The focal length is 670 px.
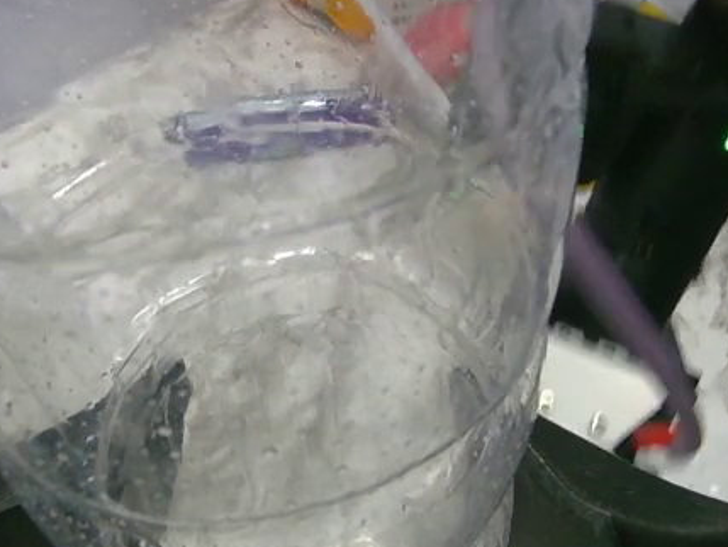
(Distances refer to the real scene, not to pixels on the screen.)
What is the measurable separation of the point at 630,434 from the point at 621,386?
1.7 centimetres

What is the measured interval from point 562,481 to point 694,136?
0.696 feet

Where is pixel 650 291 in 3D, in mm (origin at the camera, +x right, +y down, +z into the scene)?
(124, 8, 289)

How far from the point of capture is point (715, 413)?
0.46 metres

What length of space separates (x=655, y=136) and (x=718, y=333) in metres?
0.30

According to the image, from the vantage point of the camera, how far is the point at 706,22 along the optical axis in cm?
24.6

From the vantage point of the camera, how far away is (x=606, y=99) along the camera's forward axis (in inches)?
10.11

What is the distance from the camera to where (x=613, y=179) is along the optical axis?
28.4cm

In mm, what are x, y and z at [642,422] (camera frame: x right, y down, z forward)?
(97, 52, 233)

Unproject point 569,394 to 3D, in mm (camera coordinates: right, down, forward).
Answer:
(73, 44, 238)

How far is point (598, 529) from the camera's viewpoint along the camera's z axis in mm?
65

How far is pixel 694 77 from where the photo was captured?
242 millimetres

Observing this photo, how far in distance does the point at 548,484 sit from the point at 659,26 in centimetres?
21.7

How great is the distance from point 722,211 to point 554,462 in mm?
225

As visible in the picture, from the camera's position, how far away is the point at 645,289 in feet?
0.95

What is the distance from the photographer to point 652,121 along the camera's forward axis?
26.1 cm

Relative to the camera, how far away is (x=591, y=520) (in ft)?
0.22
